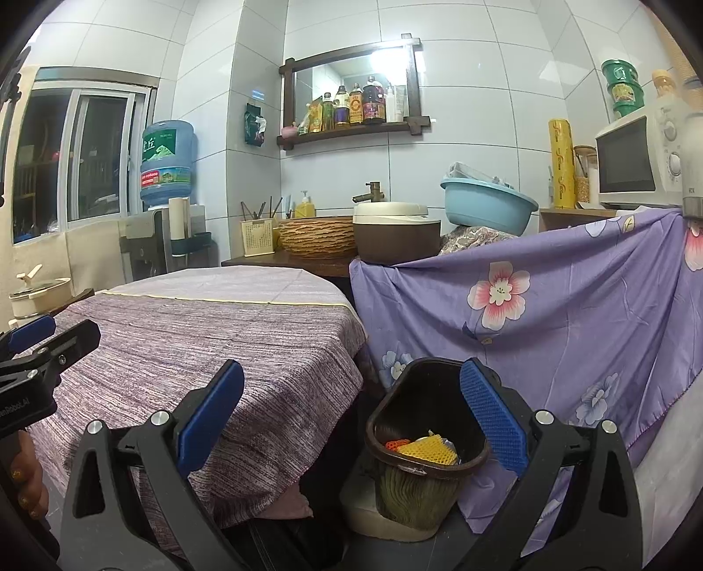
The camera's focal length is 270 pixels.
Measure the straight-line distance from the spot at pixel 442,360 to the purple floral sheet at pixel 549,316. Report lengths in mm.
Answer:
Looks like 262 mm.
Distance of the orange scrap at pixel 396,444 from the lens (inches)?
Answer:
About 17.8 in from the camera.
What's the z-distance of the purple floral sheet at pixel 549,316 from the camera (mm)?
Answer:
The purple floral sheet at pixel 549,316 sits about 443 mm away.
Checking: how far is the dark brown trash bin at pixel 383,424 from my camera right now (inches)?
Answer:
Roughly 17.8 in.
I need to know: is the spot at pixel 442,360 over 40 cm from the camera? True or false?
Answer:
true
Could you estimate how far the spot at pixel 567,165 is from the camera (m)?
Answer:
The camera is 0.692 m from the spot at pixel 567,165.
